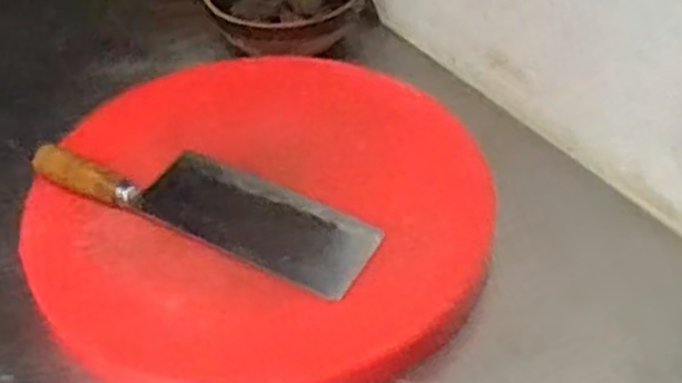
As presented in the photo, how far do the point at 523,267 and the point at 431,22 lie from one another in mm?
352

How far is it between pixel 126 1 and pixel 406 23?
0.363 m

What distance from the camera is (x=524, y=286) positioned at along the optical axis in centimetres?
72.4

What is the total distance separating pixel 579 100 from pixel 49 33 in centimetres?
60.8

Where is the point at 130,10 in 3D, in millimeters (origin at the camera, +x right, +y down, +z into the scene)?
(-266, -229, 1098)

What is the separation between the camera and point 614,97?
77.5cm

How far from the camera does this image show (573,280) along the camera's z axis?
28.65 inches

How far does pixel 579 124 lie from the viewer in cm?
83.5

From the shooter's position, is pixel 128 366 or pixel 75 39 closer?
pixel 128 366

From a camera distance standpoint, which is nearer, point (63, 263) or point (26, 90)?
point (63, 263)

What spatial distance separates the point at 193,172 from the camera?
755 millimetres

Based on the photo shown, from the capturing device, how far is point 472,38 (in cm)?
92.1

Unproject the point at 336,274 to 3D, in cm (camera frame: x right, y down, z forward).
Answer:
(-0.4, 6.6, 69.6)

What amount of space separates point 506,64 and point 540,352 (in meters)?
0.330

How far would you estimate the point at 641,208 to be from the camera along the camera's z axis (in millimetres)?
811

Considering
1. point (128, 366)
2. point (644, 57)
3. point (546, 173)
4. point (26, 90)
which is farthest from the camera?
point (26, 90)

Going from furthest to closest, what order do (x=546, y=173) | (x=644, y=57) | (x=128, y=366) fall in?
(x=546, y=173) > (x=644, y=57) > (x=128, y=366)

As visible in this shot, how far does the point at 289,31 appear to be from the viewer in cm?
95.2

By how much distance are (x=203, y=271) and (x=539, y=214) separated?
311mm

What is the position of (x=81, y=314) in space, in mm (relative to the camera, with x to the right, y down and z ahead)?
(-201, 95, 673)

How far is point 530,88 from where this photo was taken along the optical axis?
0.872 m

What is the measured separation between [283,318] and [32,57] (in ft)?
1.707

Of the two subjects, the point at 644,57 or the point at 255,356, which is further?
the point at 644,57
